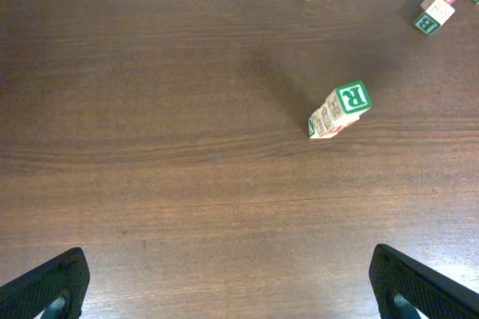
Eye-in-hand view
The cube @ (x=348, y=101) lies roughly twenty-four centimetres from the fingertips.
